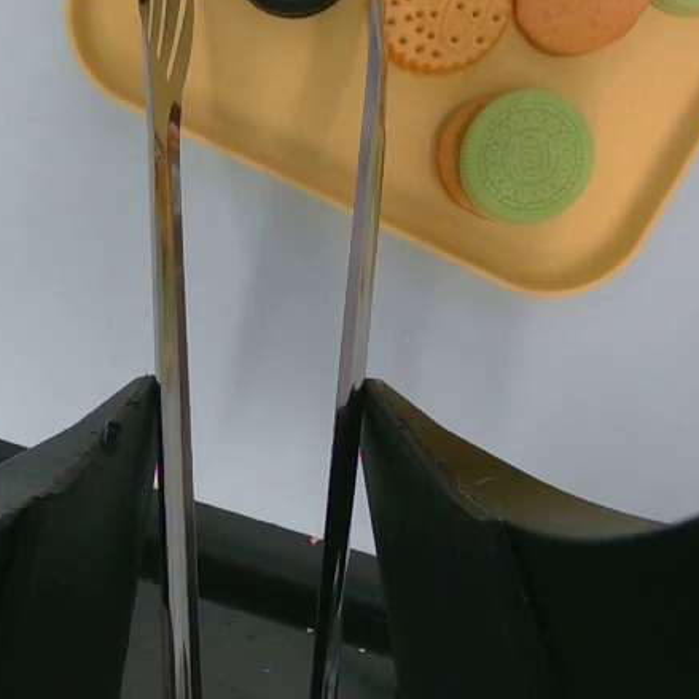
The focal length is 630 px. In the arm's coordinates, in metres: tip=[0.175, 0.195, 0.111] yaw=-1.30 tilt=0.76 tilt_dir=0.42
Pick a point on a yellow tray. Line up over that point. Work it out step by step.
Yellow tray: at (276, 85)
Spot straight below the gripper: (297, 330)
Offset right in the image ≈ -0.007 m
Offset up in the image ≈ 0.091 m
Image right, in the arm's axes = (cos(yaw), sin(yaw)) = (cos(-1.30), sin(-1.30)) = (0.267, -0.964)
Image up, in the arm's axes = (-sin(yaw), cos(yaw)) = (0.964, 0.267)
Move = offset right × image right + offset up × image up = -0.007 × (0.267, -0.964) + 0.091 × (0.964, 0.267) = (0.086, 0.031) m
New position = tip + move = (0.175, 0.195) + (0.086, 0.031) = (0.261, 0.226) m
Length of the move = √(0.086² + 0.031²) = 0.091 m
Already lined up (within 0.02 m)? 0.091 ≥ 0.02, so no
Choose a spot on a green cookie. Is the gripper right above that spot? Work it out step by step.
Green cookie: at (527, 156)
Spot straight below the gripper: (297, 330)
Offset right in the image ≈ 0.079 m
Offset up in the image ≈ 0.062 m
Image right, in the arm's axes = (cos(yaw), sin(yaw)) = (cos(-1.30), sin(-1.30)) = (0.267, -0.964)
Image up, in the arm's axes = (-sin(yaw), cos(yaw)) = (0.964, 0.267)
Move = offset right × image right + offset up × image up = 0.079 × (0.267, -0.964) + 0.062 × (0.964, 0.267) = (0.081, -0.060) m
New position = tip + move = (0.175, 0.195) + (0.081, -0.060) = (0.256, 0.135) m
Length of the move = √(0.081² + (-0.060)²) = 0.101 m
Lined up (within 0.02 m)? 0.101 ≥ 0.02, so no
